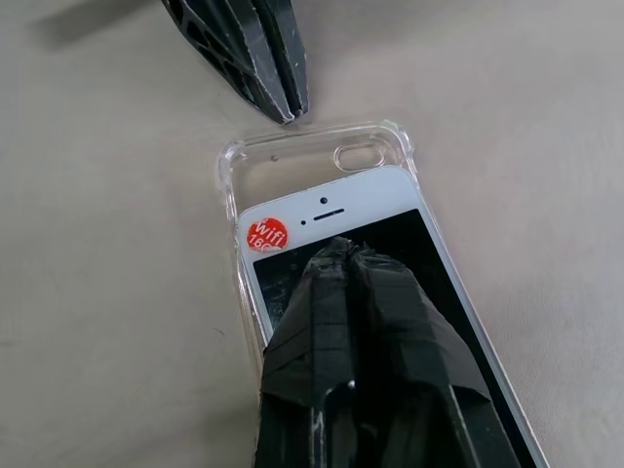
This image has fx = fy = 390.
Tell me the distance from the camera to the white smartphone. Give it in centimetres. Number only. 11.2
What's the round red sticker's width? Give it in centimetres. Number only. 1.1
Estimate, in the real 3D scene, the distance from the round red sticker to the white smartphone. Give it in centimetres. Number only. 3.0
